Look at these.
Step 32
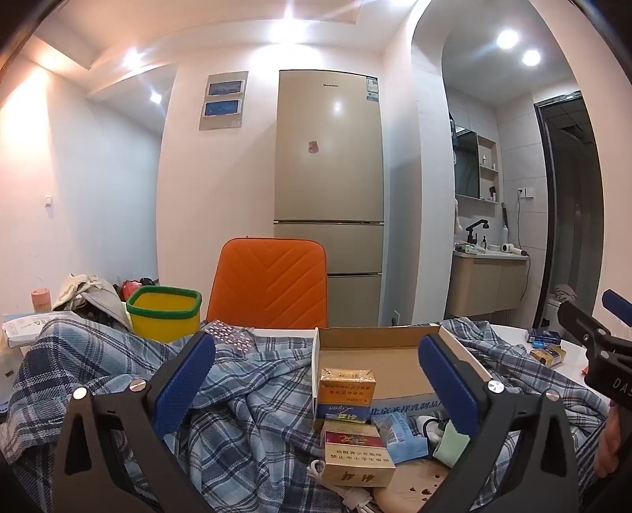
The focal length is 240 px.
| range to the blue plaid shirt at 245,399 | 24.9 centimeters |
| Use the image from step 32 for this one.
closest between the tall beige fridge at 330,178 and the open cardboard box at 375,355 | the open cardboard box |
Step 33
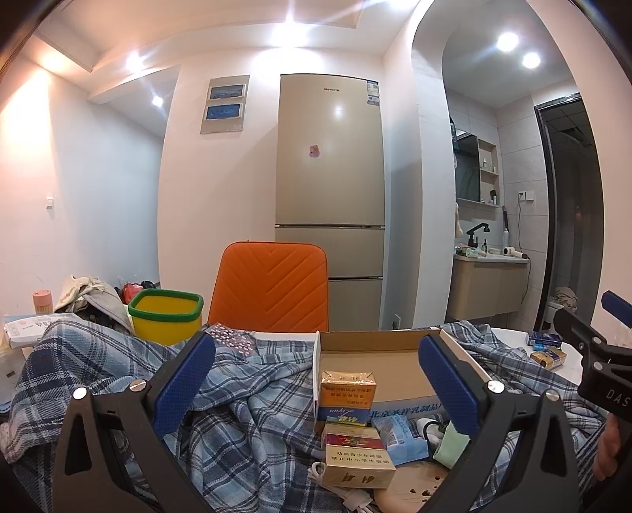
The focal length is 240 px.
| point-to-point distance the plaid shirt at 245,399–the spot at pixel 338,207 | 94.0 centimeters |
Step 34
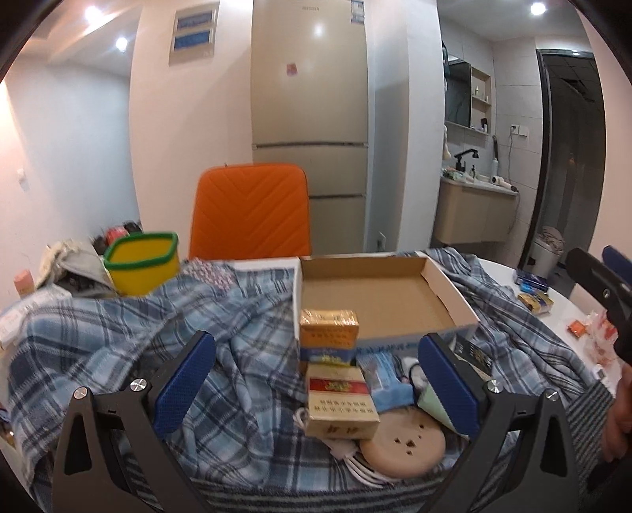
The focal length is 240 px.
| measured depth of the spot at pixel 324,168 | 100.4 centimeters |
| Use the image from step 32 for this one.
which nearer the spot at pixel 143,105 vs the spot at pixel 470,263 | the spot at pixel 470,263 |
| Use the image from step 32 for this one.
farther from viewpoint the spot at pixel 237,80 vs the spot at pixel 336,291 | the spot at pixel 237,80 |
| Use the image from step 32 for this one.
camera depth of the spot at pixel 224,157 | 144.2 centimeters |
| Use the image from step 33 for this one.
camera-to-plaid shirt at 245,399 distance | 25.5 centimeters |
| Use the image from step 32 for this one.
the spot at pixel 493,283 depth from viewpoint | 129.7 centimeters |
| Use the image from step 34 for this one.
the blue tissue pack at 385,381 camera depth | 19.6 centimeters |
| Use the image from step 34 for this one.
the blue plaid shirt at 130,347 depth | 13.5 centimeters |
